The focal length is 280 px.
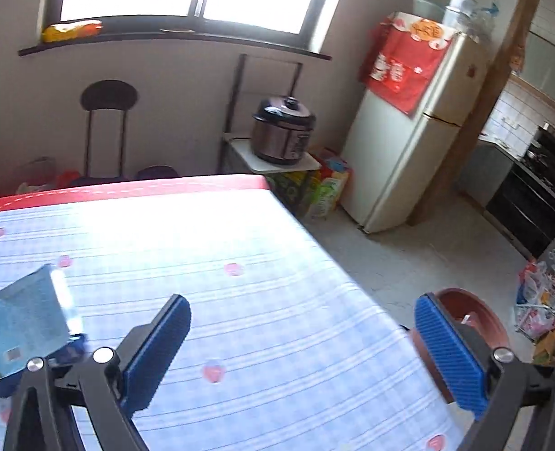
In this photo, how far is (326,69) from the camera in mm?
1459

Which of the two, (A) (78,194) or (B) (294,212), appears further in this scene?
(B) (294,212)

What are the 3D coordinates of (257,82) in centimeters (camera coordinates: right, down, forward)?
(-12.0, -74.6, 132.5)

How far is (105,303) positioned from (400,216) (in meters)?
1.910

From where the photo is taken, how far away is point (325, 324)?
36.6cm

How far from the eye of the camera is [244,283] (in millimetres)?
399

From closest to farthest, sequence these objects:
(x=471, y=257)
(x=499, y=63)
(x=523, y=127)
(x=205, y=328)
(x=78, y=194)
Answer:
(x=205, y=328), (x=78, y=194), (x=499, y=63), (x=471, y=257), (x=523, y=127)

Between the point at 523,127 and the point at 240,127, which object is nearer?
the point at 240,127

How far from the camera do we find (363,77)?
153.0cm

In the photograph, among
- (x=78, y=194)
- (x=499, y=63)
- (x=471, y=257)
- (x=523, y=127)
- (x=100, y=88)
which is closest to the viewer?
(x=78, y=194)

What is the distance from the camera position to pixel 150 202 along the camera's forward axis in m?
0.474

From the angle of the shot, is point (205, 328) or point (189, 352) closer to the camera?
point (189, 352)

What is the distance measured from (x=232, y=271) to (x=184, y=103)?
3.638ft

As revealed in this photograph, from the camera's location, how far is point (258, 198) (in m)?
0.553

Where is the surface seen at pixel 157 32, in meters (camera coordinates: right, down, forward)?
(-0.528, -0.796, 0.891)

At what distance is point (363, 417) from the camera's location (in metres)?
0.272

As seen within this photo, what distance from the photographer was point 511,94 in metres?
2.325

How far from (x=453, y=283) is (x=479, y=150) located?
6.202 feet

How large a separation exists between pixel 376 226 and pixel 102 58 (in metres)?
1.807

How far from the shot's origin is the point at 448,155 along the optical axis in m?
1.645

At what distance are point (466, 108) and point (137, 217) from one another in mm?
1779

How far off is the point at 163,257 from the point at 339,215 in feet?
5.257

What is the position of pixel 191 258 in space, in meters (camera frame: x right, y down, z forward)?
(-0.130, 0.049, 0.409)
